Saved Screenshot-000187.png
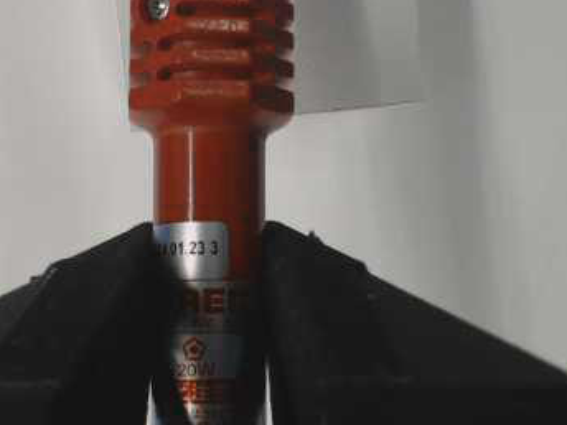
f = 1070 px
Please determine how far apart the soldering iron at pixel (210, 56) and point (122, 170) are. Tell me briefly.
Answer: Best guess: 82 millimeters.
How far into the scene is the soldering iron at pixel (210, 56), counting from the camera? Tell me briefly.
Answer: Around 147 millimeters.
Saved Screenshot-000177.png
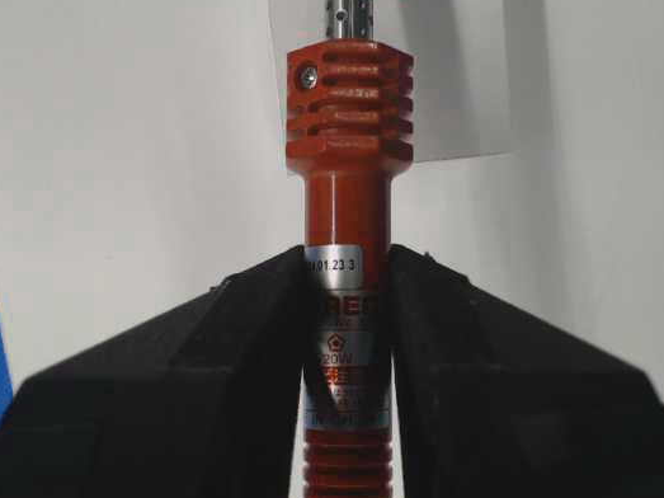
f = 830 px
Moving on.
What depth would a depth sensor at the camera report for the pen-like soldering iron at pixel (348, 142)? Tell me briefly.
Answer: 147 millimeters from the camera.
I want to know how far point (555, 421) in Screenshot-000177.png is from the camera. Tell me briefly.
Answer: 75 millimeters from the camera.
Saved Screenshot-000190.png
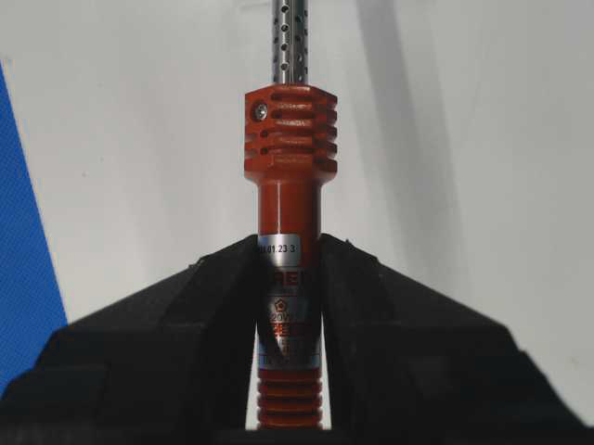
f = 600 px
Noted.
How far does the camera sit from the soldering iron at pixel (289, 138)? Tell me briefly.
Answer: Maybe 148 millimeters.
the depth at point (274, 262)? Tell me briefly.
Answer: Roughly 149 millimeters from the viewpoint.
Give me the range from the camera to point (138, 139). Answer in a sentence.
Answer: I'd say 226 millimeters.
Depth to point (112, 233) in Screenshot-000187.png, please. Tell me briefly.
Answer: 227 millimeters or so.
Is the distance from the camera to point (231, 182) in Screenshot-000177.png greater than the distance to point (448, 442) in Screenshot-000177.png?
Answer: yes
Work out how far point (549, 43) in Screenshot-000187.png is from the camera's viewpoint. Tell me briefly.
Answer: Looks like 228 millimeters.
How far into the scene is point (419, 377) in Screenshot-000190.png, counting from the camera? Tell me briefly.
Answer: 74 millimeters.
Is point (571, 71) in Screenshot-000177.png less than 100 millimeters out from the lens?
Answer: no
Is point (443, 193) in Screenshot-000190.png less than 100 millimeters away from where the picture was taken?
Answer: no
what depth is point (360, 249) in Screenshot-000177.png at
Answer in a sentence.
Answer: I'd say 149 millimeters.
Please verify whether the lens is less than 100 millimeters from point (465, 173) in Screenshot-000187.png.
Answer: no
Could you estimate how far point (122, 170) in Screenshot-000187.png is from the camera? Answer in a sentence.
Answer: Its depth is about 225 millimeters.
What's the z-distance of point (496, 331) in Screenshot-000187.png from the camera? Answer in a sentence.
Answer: I'd estimate 234 millimeters.
